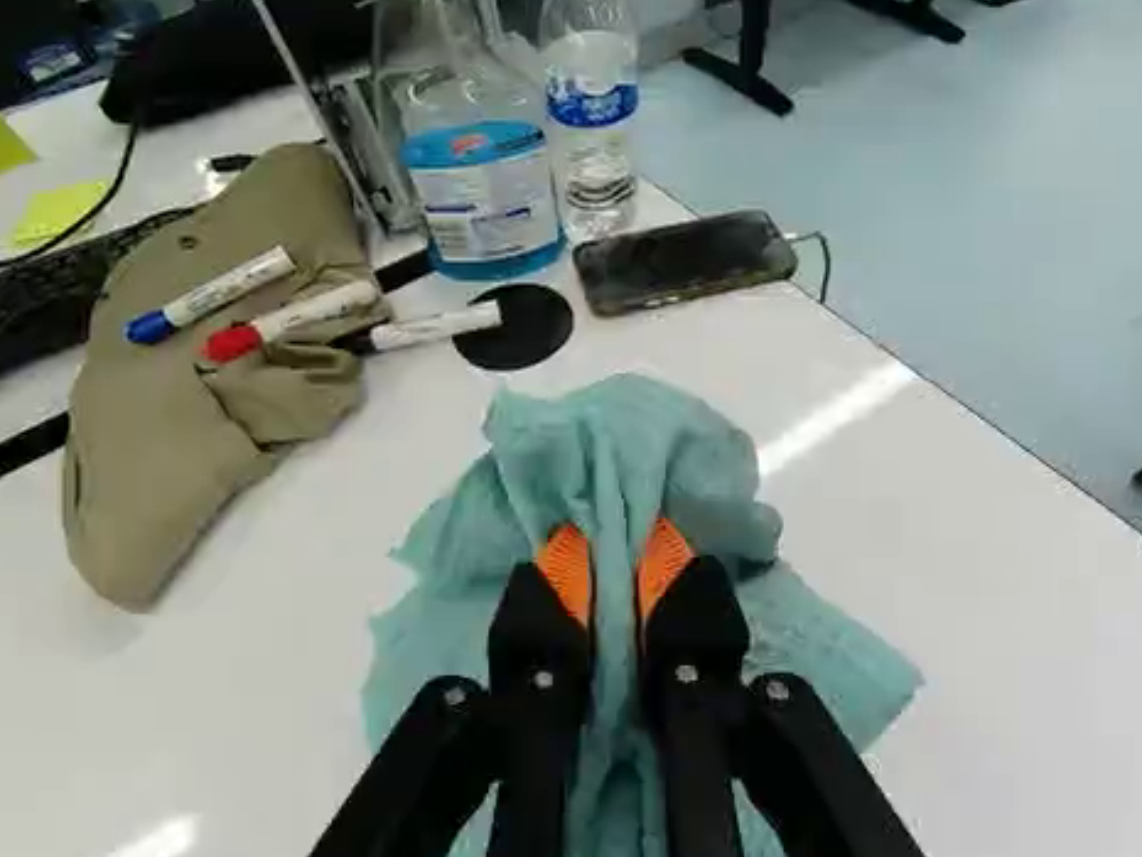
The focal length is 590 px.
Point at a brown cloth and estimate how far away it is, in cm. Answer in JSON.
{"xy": [175, 430], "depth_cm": 36.5}
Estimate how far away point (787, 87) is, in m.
2.209
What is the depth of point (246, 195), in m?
0.444
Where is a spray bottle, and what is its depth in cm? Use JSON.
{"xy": [458, 114], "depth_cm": 36.6}
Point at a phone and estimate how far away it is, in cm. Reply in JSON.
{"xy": [644, 271], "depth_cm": 44.3}
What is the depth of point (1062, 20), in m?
2.411
